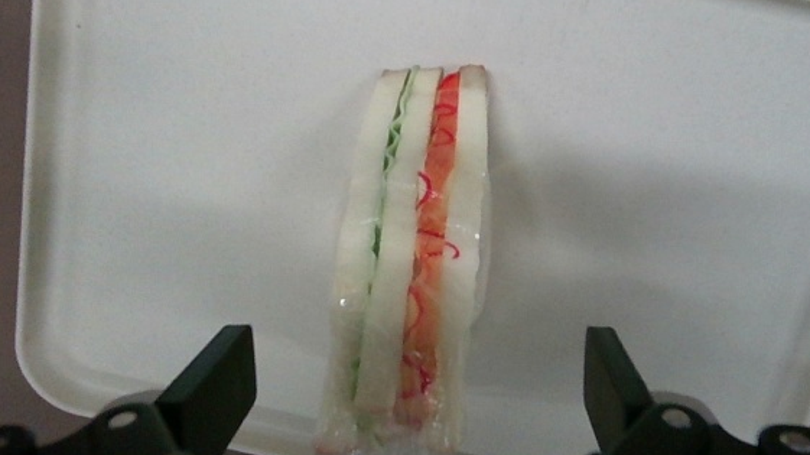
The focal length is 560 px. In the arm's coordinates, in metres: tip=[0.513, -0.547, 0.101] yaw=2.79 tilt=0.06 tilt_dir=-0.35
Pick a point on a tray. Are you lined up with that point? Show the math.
Tray: at (708, 132)
Spot straight below the gripper: (430, 312)
Offset right in the picture ~ 0.114 m
Offset up in the picture ~ 0.047 m
Picture right, in the arm's axes = (cos(yaw), sin(yaw)) = (cos(2.79), sin(2.79)) = (-0.939, 0.344)
Picture up, in the arm's axes = (-sin(yaw), cos(yaw)) = (-0.344, -0.939)
Move = offset right * picture right + offset up * picture up = 0.114 * (-0.939, 0.344) + 0.047 * (-0.344, -0.939) = (-0.123, -0.005) m
Target = tip + move = (0.513, -0.547) + (-0.123, -0.005) = (0.390, -0.552) m
Length of the move = sqrt((-0.123)**2 + (-0.005)**2) = 0.123 m
Lined up (within 0.02 m)? 0.123 >= 0.02, so no
